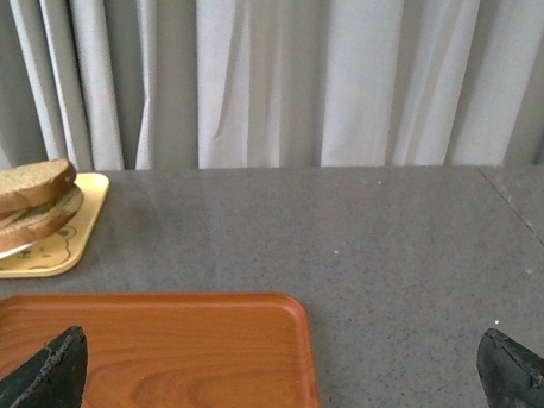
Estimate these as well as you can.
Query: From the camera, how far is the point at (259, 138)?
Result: About 27.1 inches from the camera.
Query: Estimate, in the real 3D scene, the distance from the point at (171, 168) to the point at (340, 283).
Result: Roughly 13.8 inches.
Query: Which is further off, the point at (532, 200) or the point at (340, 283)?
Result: The point at (532, 200) lies farther out.
